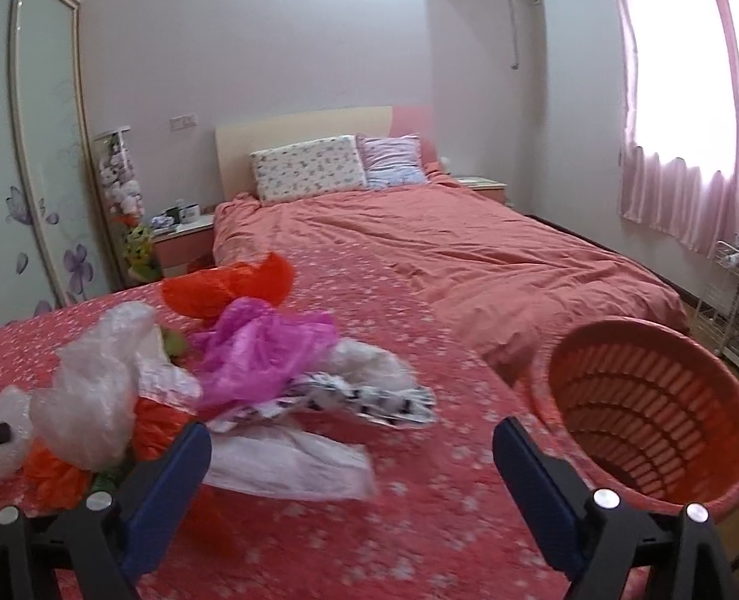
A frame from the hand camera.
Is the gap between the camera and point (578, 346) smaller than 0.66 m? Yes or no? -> yes
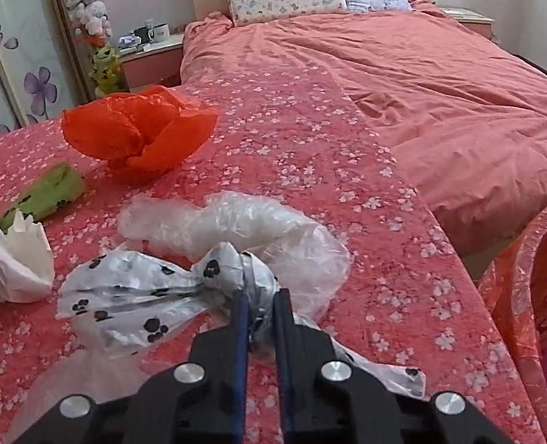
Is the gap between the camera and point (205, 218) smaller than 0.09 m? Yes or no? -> no
